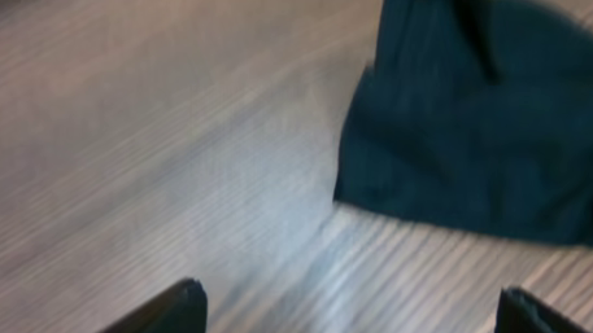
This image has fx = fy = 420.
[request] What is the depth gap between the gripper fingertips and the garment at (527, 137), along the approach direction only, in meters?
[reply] About 0.198 m
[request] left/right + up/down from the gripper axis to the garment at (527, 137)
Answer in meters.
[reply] 0.121 m to the right, 0.047 m down
